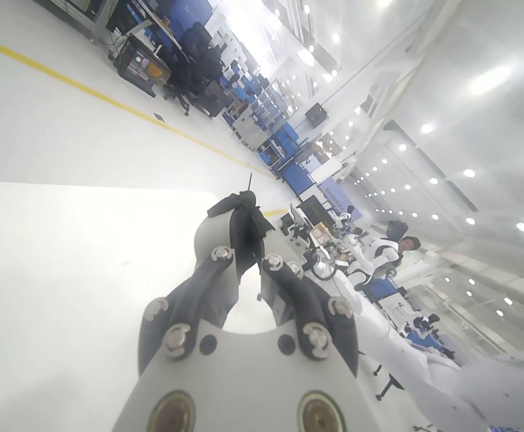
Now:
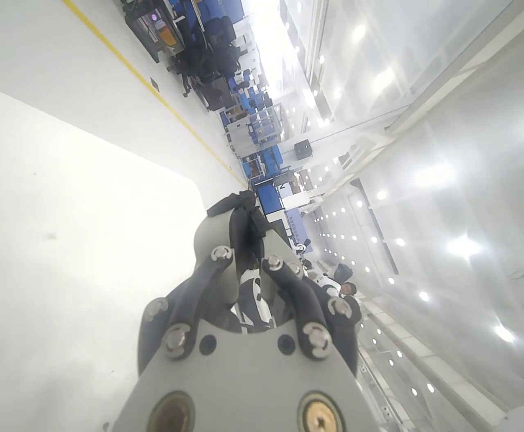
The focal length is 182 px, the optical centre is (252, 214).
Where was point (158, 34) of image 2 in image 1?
[146, 72]
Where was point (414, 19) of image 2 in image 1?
out of view
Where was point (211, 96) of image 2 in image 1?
[209, 104]
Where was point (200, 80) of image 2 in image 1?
[194, 94]
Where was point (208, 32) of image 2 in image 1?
[186, 47]
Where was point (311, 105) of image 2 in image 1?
[311, 63]
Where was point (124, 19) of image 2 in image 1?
[117, 73]
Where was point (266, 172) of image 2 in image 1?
[285, 154]
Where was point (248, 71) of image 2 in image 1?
[235, 62]
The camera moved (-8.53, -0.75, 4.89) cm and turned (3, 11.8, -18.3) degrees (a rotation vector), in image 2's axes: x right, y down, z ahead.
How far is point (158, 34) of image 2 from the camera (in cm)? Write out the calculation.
In image 1: (146, 72)
Lens distortion: small
With the camera's turn undone = (146, 72) rotated by (-3, -11.8, 18.3) degrees = (152, 37)
Disparity in x = 152 - 158 = -6 px, too small to triangulate
Depth: about 214.3 cm
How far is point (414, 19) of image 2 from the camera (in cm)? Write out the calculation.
In image 1: out of view, so can't triangulate
Depth: about 312.2 cm
